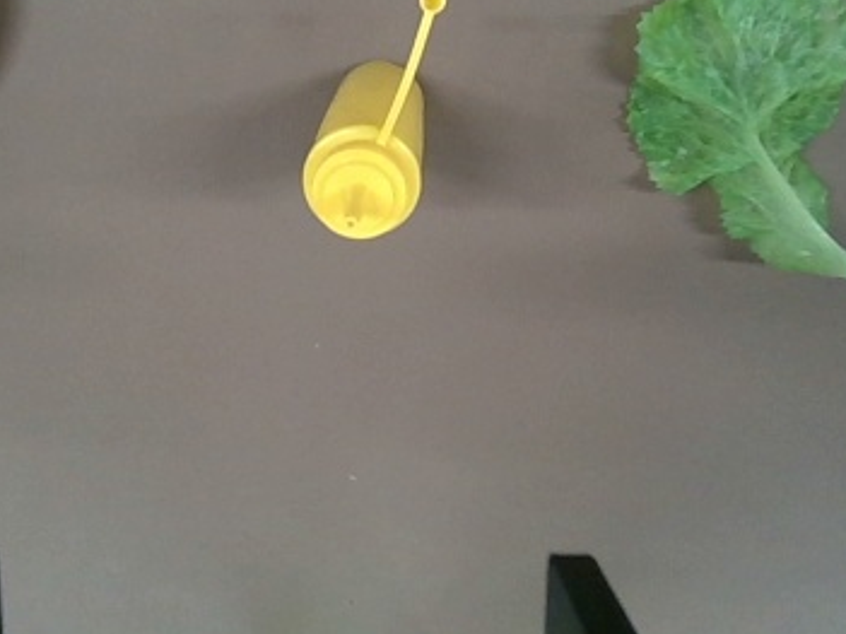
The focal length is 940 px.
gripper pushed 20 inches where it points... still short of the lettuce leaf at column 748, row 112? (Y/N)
N.
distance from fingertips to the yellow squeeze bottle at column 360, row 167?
8.4 inches.
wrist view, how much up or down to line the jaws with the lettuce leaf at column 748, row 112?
Up: 3.4 inches.
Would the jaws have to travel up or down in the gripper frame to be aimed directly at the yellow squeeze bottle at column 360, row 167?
Up.
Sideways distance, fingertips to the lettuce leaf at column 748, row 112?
Right: 8.5 inches.
